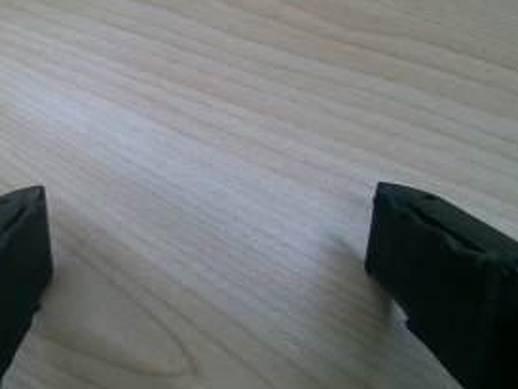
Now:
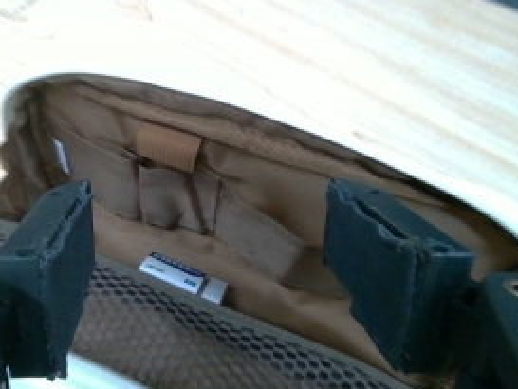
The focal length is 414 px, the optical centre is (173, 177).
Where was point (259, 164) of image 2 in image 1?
out of view
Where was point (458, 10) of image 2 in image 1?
out of view
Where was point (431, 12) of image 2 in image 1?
out of view
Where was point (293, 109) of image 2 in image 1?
out of view
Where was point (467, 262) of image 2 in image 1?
on the gripper
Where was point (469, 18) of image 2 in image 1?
out of view
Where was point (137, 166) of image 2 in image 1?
out of view
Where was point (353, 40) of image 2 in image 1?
out of view
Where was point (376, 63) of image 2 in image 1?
out of view
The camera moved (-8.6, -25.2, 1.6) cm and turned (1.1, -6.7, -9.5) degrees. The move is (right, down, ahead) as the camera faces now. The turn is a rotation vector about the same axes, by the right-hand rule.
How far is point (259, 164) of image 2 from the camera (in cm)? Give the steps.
In image 1: out of view, so can't triangulate
Estimated depth ≈ 15.4 cm
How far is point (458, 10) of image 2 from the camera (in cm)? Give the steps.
In image 1: out of view, so can't triangulate
Estimated depth ≈ 32.0 cm
